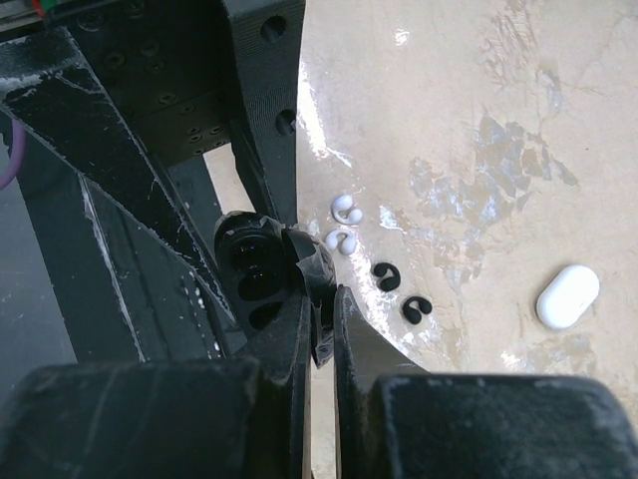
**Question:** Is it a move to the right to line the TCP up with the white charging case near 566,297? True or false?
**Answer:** True

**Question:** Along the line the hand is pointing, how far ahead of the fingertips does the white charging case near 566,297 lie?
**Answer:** About 4.4 inches

